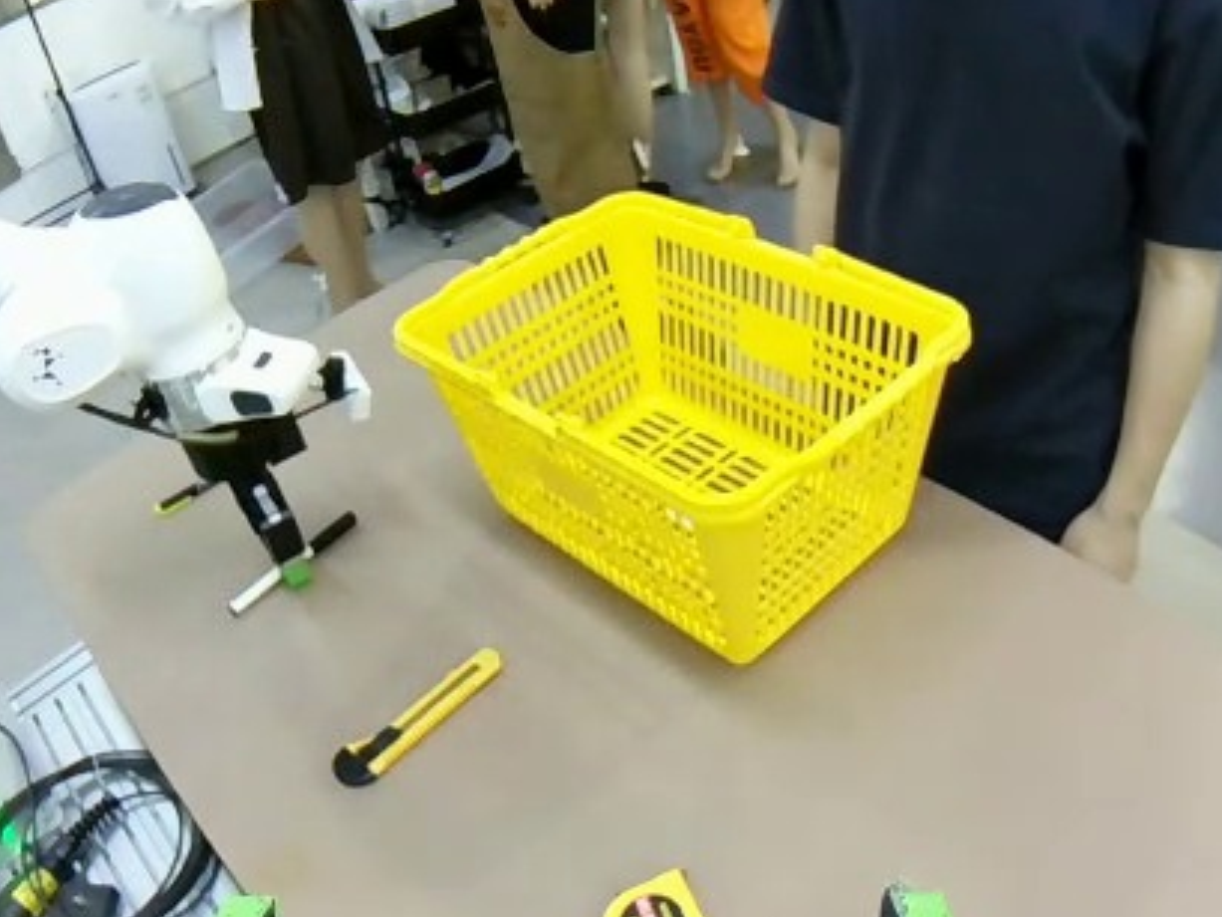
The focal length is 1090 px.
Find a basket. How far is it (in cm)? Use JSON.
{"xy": [694, 401], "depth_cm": 93.0}
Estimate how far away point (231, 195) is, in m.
3.564
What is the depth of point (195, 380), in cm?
72.8
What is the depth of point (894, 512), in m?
0.760
